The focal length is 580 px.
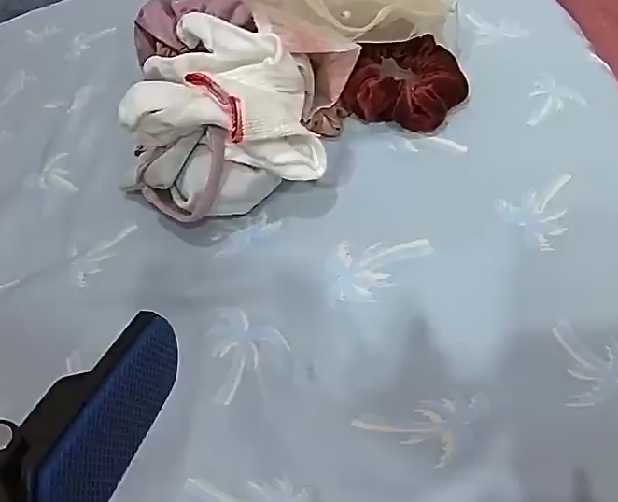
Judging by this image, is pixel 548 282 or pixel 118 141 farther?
pixel 118 141

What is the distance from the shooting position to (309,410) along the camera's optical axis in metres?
0.26

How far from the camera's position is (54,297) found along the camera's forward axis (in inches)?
12.62

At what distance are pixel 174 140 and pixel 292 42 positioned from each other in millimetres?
86

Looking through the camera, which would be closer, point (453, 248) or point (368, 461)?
point (368, 461)

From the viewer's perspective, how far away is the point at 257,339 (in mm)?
282

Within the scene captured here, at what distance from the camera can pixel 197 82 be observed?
0.28 metres

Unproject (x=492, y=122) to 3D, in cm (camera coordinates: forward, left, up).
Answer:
(33.1, -11.1, 7.7)

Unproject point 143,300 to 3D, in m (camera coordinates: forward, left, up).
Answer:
(0.307, 0.091, -0.029)

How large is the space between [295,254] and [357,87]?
0.372ft

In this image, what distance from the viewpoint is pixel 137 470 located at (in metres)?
0.25

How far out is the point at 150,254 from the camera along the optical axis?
324mm

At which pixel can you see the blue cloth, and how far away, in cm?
(400, 246), 29.4 cm

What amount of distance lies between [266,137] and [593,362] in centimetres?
18.7

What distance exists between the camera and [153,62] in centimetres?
30.3

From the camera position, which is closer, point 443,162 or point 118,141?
point 443,162

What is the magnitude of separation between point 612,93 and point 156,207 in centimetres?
30.1

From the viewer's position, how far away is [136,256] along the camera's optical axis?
0.33 meters
